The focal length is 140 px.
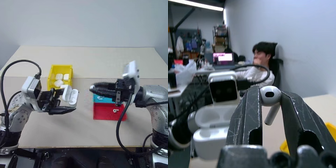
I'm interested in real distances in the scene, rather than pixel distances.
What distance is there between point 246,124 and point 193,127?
0.275 meters

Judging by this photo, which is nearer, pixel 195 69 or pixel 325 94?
pixel 325 94

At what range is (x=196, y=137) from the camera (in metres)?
0.142

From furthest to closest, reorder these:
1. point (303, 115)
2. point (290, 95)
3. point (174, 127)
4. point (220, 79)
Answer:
1. point (174, 127)
2. point (220, 79)
3. point (290, 95)
4. point (303, 115)

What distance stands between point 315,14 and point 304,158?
3.366 ft

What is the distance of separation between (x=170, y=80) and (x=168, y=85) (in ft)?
0.506

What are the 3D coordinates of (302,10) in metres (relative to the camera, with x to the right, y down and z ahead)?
(0.372, -0.538, 0.989)

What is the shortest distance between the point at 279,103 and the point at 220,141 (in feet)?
0.250

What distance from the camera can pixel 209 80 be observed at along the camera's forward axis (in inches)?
8.51

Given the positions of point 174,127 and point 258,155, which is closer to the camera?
point 258,155

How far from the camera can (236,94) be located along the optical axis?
0.735ft

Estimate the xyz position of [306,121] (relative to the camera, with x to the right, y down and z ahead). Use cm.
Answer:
(2.5, 1.7, 6.3)

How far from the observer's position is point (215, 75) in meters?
0.220

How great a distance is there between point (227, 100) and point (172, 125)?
0.174m

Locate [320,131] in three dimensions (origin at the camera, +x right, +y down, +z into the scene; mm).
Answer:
(30, 21, 59)

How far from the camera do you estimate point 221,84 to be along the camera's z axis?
0.213 meters

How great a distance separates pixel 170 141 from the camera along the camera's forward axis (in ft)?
0.992

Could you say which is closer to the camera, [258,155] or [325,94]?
[258,155]

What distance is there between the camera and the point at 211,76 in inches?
8.54

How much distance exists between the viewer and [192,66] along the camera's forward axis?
1.516 metres

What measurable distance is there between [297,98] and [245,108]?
3.2cm

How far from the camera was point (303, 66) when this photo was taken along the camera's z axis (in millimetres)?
1034

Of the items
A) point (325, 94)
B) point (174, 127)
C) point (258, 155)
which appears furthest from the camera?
point (325, 94)
